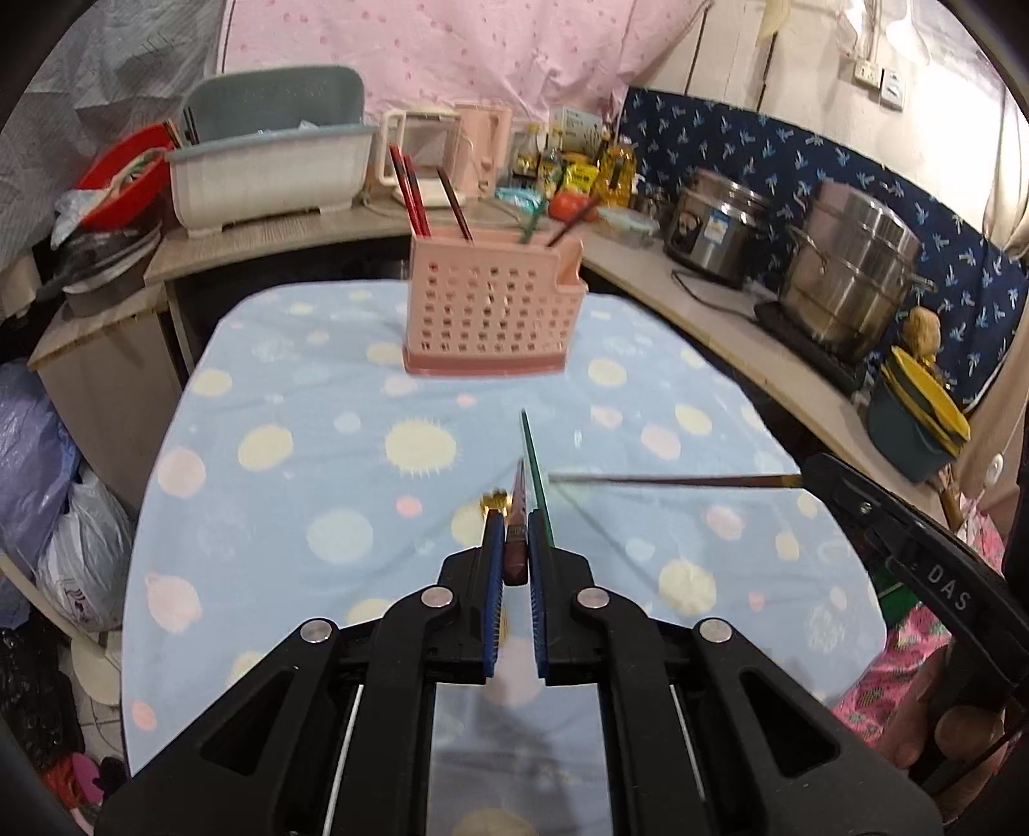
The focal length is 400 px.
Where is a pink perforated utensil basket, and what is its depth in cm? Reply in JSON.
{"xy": [494, 306], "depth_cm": 37.9}
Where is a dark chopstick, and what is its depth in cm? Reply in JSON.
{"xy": [448, 187], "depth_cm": 34.7}
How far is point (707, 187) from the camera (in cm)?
75.0
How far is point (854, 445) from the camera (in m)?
0.450
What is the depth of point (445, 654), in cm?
6.2
